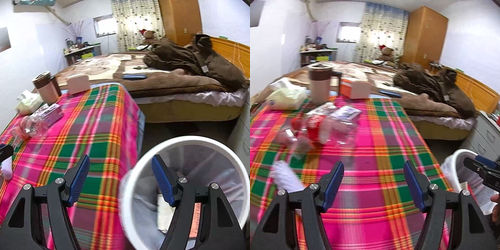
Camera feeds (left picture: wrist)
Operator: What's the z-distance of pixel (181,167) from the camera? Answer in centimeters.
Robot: 25.0 centimeters
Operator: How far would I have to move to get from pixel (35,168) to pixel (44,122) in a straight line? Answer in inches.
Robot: 5.4 inches
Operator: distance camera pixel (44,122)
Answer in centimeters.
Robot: 27.7 centimeters
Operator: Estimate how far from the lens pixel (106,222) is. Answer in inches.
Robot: 4.7 inches
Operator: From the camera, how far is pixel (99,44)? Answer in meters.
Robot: 2.108 meters
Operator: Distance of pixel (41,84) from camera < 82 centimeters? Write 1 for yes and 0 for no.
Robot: 1
